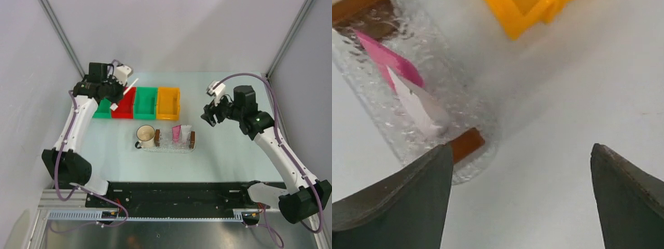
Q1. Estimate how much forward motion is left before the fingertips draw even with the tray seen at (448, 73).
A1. 20.8 centimeters

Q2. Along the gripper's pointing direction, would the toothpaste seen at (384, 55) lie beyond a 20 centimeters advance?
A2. no

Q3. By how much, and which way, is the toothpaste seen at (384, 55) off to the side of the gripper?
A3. 9.6 centimeters to the left

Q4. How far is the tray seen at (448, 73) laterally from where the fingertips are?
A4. 8.5 centimeters to the left

